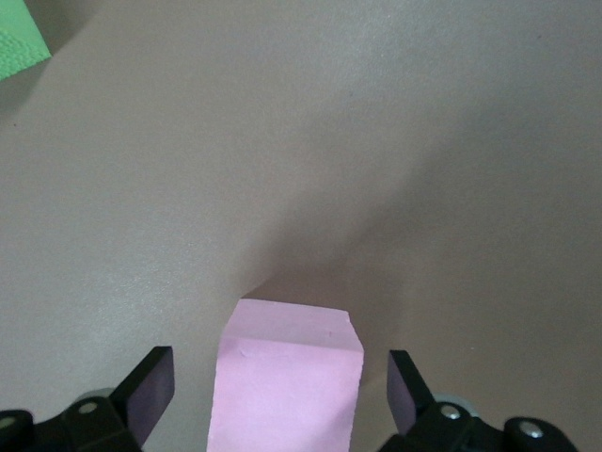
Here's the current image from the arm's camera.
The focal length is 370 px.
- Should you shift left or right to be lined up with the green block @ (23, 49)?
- left
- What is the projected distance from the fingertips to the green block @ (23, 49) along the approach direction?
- 1.4 in
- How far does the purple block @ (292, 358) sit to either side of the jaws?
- right by 0.2 in
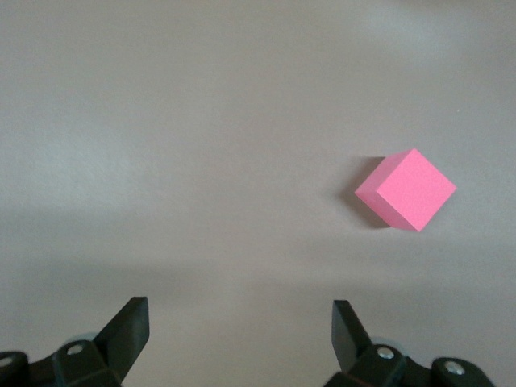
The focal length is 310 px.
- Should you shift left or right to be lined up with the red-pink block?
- right
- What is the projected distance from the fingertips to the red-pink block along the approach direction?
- 5.5 in
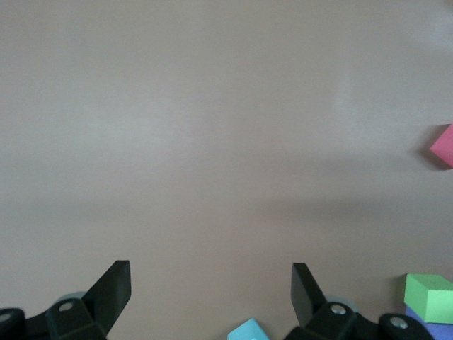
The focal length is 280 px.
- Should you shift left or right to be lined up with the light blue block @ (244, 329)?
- right
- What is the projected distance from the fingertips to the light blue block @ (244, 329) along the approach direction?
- 13.4 in
